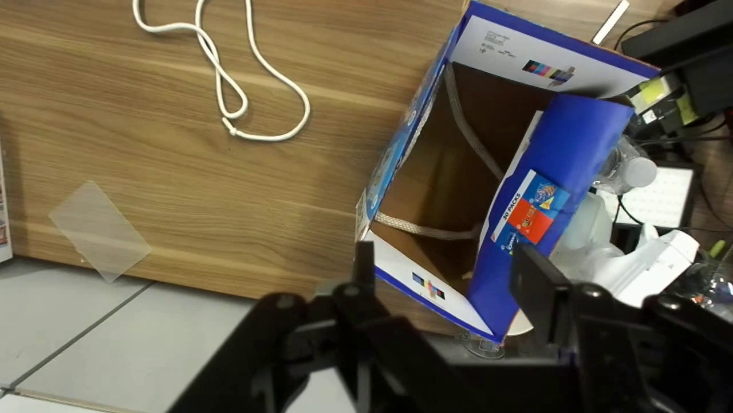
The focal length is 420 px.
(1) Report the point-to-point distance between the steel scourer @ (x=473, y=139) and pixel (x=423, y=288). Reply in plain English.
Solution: This image doesn't seem to have a steel scourer in it.
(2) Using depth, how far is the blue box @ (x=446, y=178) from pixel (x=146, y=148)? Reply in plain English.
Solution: About 0.431m, straight-line.
